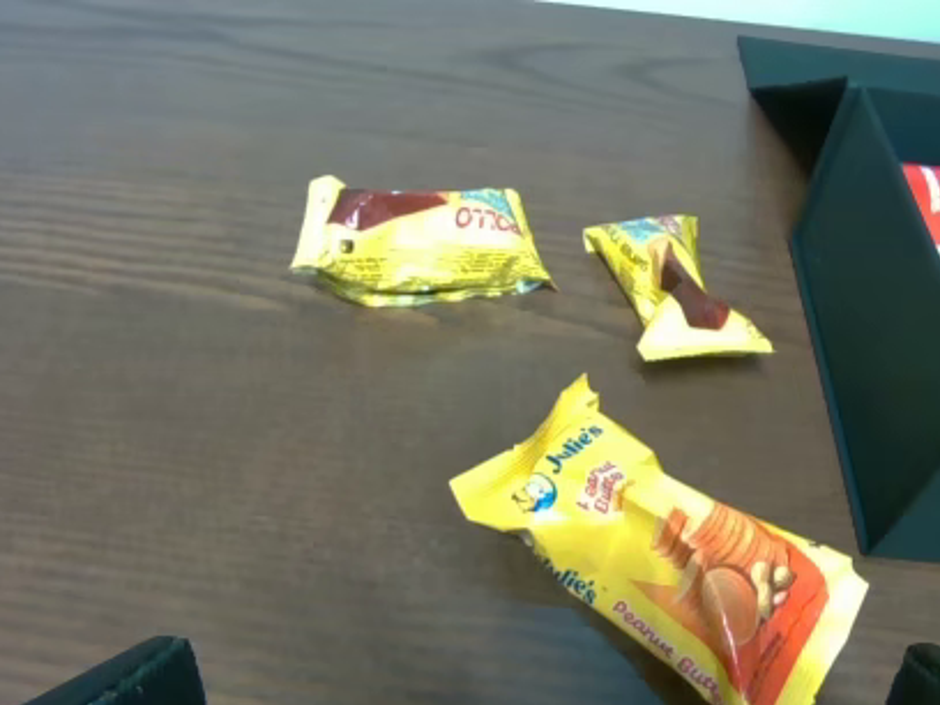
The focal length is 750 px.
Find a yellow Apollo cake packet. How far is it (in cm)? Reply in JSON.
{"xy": [399, 245], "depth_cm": 29.9}
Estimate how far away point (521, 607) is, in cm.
23.3
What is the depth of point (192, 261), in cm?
32.7
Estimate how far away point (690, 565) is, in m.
0.21
